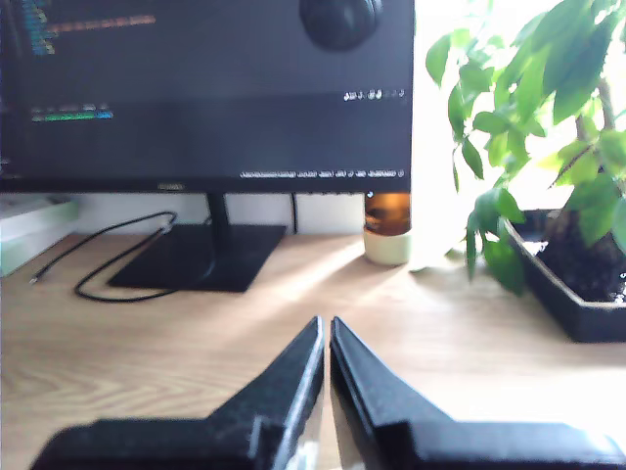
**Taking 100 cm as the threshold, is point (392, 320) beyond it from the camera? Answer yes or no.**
no

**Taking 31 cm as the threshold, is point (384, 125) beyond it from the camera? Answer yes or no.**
yes

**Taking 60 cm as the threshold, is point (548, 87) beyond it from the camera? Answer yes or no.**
no

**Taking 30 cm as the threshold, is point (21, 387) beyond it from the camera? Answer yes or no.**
yes

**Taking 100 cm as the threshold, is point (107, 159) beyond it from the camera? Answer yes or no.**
no

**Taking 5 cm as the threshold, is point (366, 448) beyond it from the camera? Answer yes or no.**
yes

